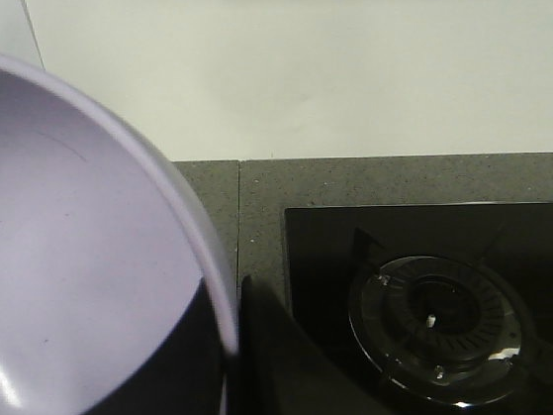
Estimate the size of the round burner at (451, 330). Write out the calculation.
Physical size ~ 15.3 cm
Endpoints: (353, 330), (520, 330)
Apparent size = 520 - 353 = 167 px
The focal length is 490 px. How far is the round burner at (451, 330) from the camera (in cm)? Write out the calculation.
Distance from the camera = focal length * physical size / apparent size = 490 * 15.3 / 167 = 44.9 cm
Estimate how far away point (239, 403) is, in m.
0.101
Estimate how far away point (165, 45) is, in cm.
59.6
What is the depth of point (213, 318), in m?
0.094
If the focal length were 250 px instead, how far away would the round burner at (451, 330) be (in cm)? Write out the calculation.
Distance from the camera = focal length * physical size / apparent size = 250 * 15.3 / 167 = 22.9 cm
